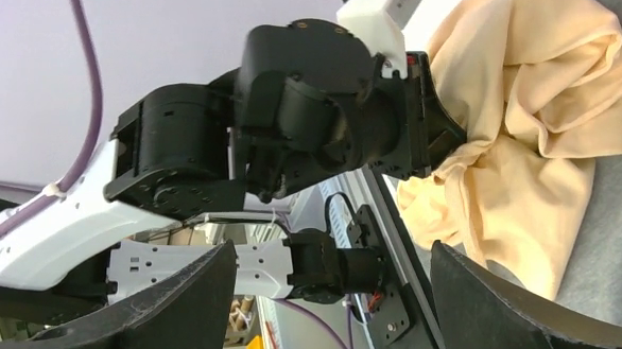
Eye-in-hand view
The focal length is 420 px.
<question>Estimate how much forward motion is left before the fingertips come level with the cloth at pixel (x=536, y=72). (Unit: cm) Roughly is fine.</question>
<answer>20 cm</answer>
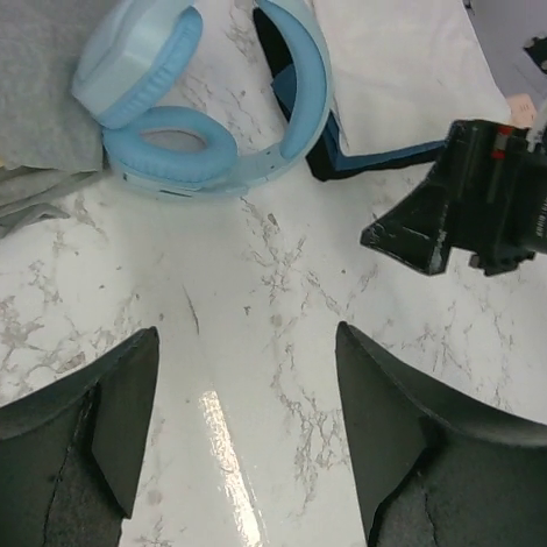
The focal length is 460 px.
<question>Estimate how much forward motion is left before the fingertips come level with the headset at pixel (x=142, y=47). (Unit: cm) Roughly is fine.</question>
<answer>24 cm</answer>
